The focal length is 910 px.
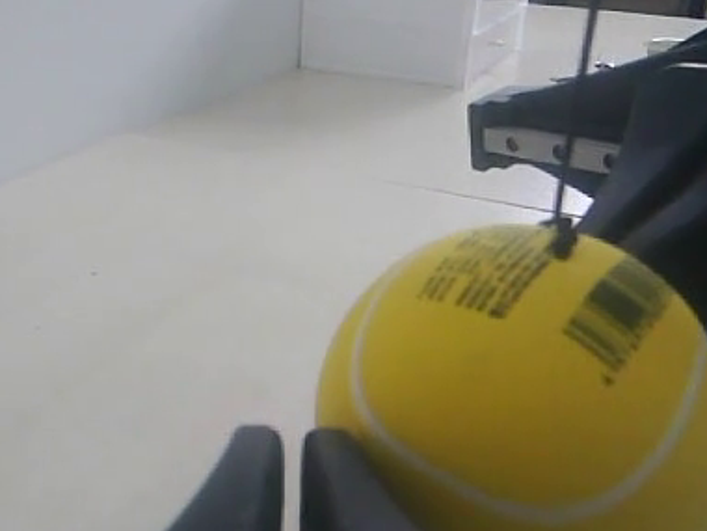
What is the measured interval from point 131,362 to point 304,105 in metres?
0.593

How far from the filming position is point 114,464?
426 mm

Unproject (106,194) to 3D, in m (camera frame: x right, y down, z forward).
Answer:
(-0.205, -0.059, 0.755)

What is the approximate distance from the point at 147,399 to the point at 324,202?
1.049 feet

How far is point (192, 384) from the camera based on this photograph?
49.2 centimetres

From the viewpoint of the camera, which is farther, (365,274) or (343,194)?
(343,194)

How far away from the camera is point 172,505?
1.314ft

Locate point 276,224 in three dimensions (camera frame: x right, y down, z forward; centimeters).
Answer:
(-6.0, -3.2, 70.8)

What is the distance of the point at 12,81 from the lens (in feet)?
2.460

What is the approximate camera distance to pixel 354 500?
92 millimetres

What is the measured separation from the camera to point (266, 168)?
2.742 ft

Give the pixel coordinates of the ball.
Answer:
(536, 435)

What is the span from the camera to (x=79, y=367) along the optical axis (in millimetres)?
503

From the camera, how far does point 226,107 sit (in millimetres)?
1031

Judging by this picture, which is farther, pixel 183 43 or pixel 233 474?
pixel 183 43

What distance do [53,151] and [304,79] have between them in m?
0.429

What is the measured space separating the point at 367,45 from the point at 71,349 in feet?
2.671

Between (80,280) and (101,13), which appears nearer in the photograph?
(80,280)
